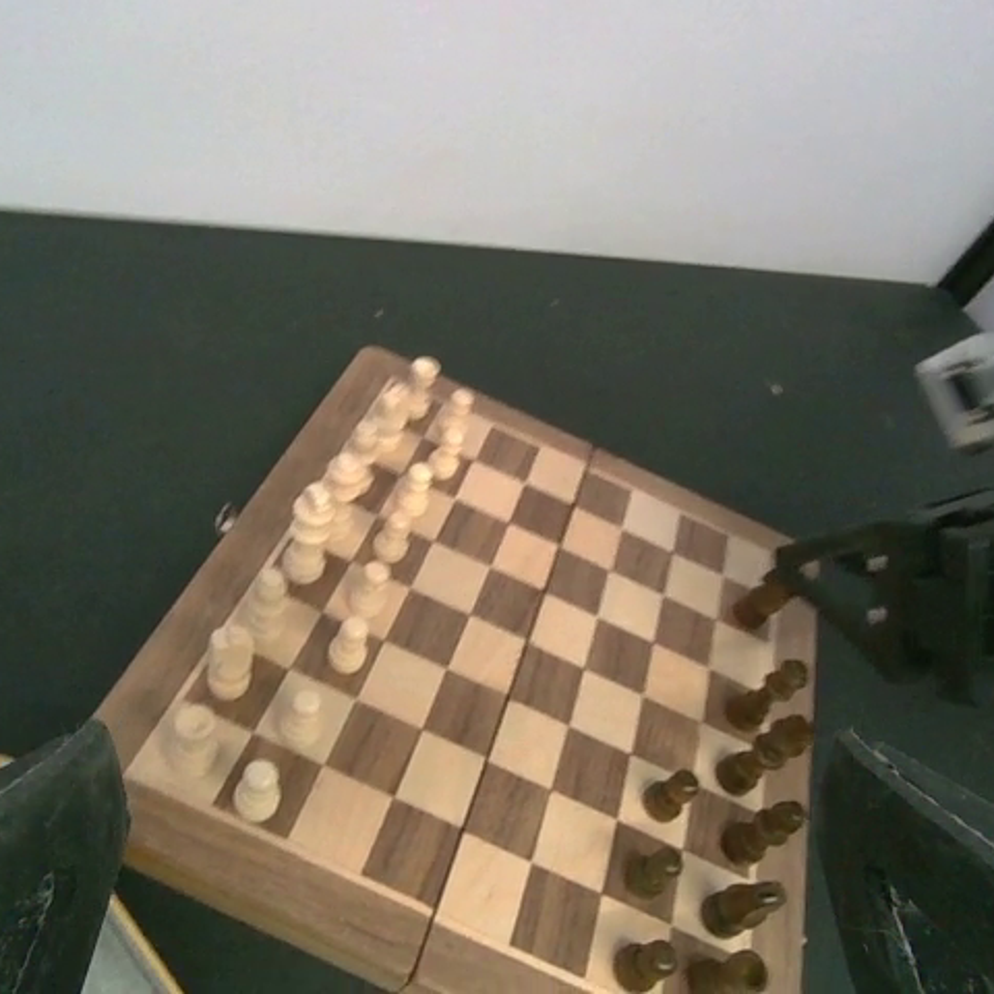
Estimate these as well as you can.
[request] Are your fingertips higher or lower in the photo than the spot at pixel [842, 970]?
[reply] In the photo, the fingertips appear higher than the spot at pixel [842, 970].
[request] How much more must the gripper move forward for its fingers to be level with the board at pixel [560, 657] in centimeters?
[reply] It's 23.2 cm.
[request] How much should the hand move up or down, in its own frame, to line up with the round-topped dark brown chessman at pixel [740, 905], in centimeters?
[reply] Go 18.8 cm down.
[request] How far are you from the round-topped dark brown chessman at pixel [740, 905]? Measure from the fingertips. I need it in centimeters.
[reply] My estimate: 24.9 cm.
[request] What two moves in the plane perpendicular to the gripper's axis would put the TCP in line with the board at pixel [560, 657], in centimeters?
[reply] It's 3.8 cm to the right and 15.3 cm down in the gripper's frame.
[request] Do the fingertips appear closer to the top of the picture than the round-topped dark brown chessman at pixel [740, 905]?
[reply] Yes.
